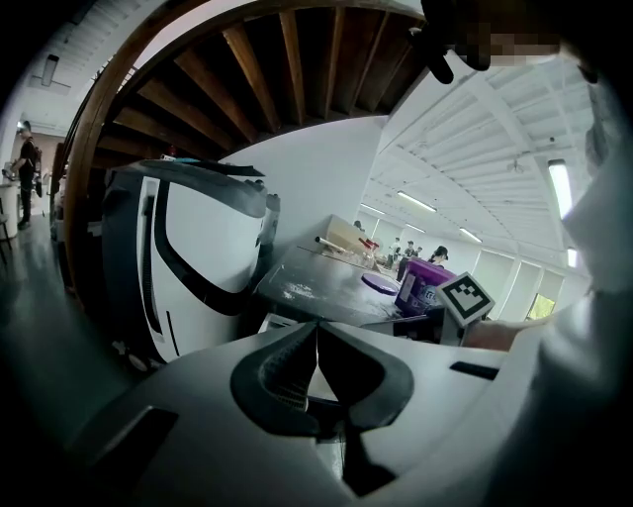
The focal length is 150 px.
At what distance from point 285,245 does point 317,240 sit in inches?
34.43

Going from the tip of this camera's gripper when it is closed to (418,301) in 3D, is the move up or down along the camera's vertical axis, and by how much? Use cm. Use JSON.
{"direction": "down", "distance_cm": 9.4}

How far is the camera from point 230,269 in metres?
0.458

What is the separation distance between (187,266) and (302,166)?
147.9cm

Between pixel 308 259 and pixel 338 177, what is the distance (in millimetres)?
1302

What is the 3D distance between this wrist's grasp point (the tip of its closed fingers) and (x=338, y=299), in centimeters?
26.3

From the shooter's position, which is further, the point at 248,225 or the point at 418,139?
the point at 418,139

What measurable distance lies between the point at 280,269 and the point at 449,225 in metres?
5.859

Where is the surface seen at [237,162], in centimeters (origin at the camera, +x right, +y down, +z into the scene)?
(-84.5, -96.7, 141.5)

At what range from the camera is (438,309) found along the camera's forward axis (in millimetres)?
146

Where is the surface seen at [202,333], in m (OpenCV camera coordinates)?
(-0.389, 0.288, 0.409)

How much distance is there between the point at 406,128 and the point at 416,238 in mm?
4734

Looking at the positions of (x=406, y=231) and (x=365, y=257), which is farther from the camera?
(x=406, y=231)

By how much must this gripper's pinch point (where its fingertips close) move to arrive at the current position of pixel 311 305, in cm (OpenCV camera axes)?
(-1.5, 5.9, 18.5)

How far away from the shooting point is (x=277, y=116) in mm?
1140

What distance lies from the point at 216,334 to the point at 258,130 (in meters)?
1.793

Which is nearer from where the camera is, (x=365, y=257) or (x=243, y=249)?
(x=243, y=249)

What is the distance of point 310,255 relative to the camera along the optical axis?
2.216 ft

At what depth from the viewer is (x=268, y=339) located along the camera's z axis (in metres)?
0.074

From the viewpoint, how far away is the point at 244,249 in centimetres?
49.4

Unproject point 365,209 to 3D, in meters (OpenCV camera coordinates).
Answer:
(1.825, -1.467, 5.115)

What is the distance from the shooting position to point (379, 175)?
3304 millimetres

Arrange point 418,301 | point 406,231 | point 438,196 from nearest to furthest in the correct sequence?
point 418,301 → point 438,196 → point 406,231

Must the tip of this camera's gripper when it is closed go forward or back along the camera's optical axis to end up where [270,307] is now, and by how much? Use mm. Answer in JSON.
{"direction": "forward", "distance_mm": 167}

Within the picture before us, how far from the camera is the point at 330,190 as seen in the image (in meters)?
1.578

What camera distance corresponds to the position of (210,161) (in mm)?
421

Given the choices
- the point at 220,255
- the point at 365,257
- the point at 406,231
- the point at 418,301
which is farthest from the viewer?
the point at 406,231
